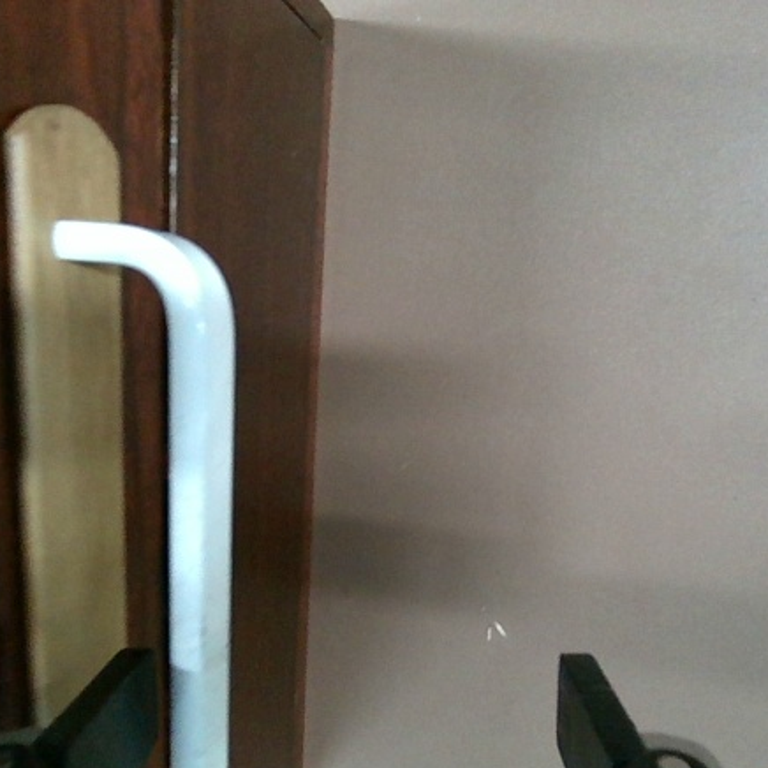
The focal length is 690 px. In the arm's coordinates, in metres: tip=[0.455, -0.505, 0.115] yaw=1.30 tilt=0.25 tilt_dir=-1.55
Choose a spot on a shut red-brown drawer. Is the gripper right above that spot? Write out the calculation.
Shut red-brown drawer: pixel (80, 353)
Spot straight below the gripper: (446, 532)
Gap right in the image ≈ -0.050 m
Gap up in the image ≈ 0.082 m
Image right, in the arm's axes = (cos(yaw), sin(yaw)) = (cos(1.30), sin(1.30)) = (0.267, 0.964)
Image up, in the arm's axes = (-sin(yaw), cos(yaw)) = (-0.964, 0.267)
Move = gap right × image right + gap up × image up = -0.050 × (0.267, 0.964) + 0.082 × (-0.964, 0.267) = (-0.092, -0.026) m
Goal = tip + move = (0.455, -0.505) + (-0.092, -0.026) = (0.363, -0.531) m
Distance to move = √((-0.092)² + (-0.026)²) = 0.096 m
Lined up (within 0.02 m)? 0.096 ≥ 0.02, so no
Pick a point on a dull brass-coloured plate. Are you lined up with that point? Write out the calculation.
Dull brass-coloured plate: pixel (62, 406)
Spot straight below the gripper: (446, 532)
Gap right in the image ≈ -0.051 m
Gap up in the image ≈ 0.071 m
Image right, in the arm's axes = (cos(yaw), sin(yaw)) = (cos(1.30), sin(1.30)) = (0.267, 0.964)
Image up, in the arm's axes = (-sin(yaw), cos(yaw)) = (-0.964, 0.267)
Move = gap right × image right + gap up × image up = -0.051 × (0.267, 0.964) + 0.071 × (-0.964, 0.267) = (-0.082, -0.030) m
Goal = tip + move = (0.455, -0.505) + (-0.082, -0.030) = (0.373, -0.535) m
Distance to move = √((-0.082)² + (-0.030)²) = 0.087 m
Lined up (within 0.02 m)? 0.087 ≥ 0.02, so no
